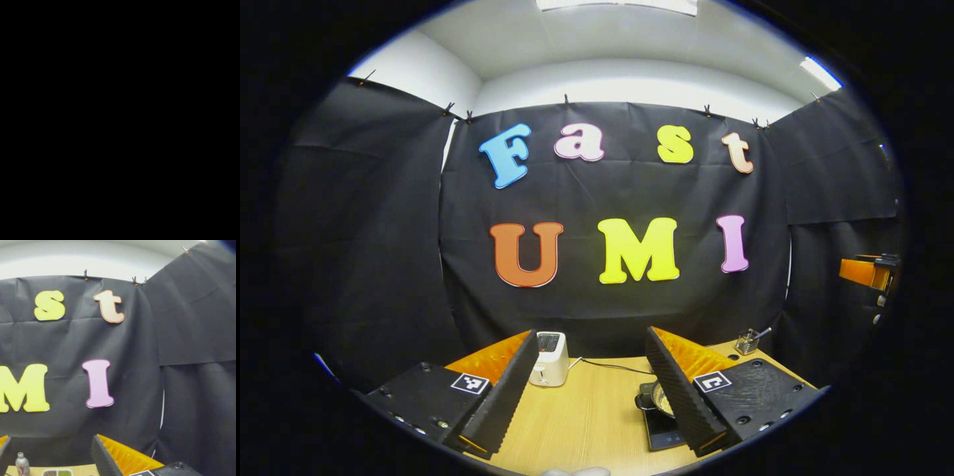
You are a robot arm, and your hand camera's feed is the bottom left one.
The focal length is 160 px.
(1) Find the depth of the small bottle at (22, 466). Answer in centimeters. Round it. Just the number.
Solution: 43
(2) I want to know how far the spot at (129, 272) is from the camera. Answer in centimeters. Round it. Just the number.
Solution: 130
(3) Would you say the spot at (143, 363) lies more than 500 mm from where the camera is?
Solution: Yes.
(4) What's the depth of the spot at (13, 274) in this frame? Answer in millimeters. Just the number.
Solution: 930
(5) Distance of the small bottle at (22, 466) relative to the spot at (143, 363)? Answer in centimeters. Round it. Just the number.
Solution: 89
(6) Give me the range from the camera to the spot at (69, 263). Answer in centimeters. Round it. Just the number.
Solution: 114
